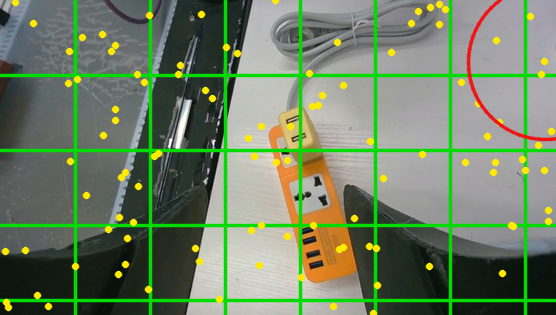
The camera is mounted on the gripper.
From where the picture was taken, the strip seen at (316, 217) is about 26.4 cm away.
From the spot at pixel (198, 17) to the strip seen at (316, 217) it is 33.7 cm.
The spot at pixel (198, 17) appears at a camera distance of 41.3 cm.
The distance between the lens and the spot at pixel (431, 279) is 6.4 cm.
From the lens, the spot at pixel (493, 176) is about 26.1 cm away.
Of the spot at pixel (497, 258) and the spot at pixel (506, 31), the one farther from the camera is the spot at pixel (506, 31).
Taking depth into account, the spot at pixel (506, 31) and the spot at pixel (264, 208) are 31.4 cm apart.
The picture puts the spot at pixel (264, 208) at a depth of 31.2 cm.
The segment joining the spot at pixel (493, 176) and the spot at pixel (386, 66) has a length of 15.4 cm.
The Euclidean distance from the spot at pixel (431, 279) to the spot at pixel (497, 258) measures 2.3 cm.
